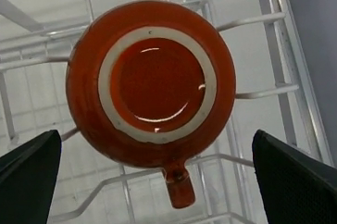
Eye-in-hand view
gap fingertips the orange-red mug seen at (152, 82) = 1.9 cm
